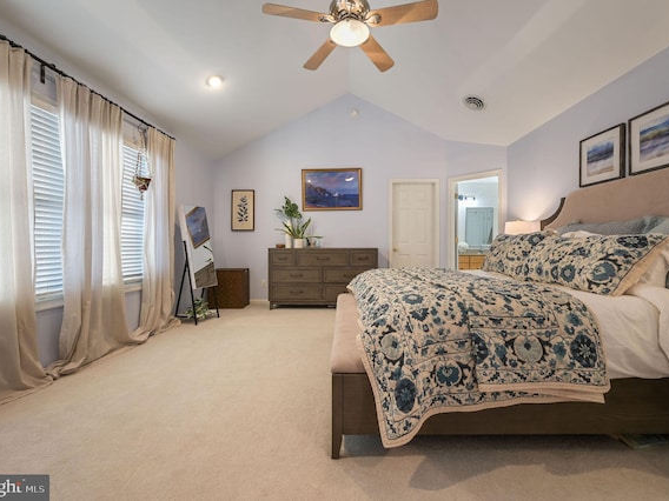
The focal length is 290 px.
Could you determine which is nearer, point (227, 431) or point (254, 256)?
point (227, 431)

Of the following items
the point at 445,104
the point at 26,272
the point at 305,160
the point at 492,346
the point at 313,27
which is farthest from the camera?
the point at 305,160

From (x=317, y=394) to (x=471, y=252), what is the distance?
5063mm

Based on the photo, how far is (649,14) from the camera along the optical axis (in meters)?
1.82

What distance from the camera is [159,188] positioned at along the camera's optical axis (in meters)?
3.47

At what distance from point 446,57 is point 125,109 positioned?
3302mm

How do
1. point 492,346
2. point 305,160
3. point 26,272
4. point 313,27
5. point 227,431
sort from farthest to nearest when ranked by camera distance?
point 305,160 → point 313,27 → point 26,272 → point 227,431 → point 492,346

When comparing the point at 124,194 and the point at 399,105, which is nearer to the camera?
the point at 124,194

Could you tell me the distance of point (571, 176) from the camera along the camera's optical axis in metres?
2.85

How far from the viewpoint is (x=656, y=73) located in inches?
79.3

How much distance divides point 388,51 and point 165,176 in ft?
9.69

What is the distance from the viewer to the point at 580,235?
6.92 feet

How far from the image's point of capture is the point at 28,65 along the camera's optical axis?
2060mm

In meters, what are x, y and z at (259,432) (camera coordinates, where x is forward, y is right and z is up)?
(1.53, -0.38, -0.93)

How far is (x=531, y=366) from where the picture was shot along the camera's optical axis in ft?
3.95

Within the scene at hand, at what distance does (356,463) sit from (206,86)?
371 cm

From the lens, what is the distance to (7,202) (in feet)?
6.35

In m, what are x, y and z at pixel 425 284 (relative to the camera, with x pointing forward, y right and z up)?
(1.66, 0.52, -0.19)

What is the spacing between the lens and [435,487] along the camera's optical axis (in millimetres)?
1152

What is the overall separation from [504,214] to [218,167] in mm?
4477

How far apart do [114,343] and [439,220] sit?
14.5 feet

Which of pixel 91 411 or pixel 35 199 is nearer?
pixel 91 411

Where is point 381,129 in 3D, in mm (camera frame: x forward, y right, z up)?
(4787, 770, 1969)
